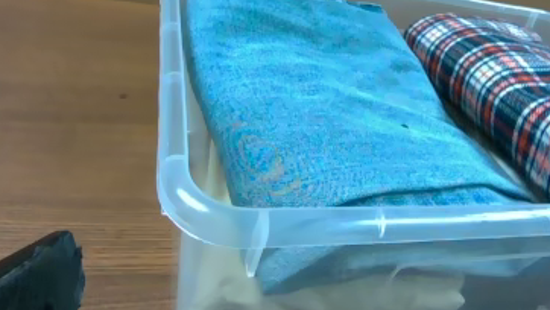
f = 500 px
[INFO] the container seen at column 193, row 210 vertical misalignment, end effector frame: 31 mm down.
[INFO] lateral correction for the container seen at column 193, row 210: Left.
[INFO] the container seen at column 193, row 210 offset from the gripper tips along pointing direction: 49 mm.
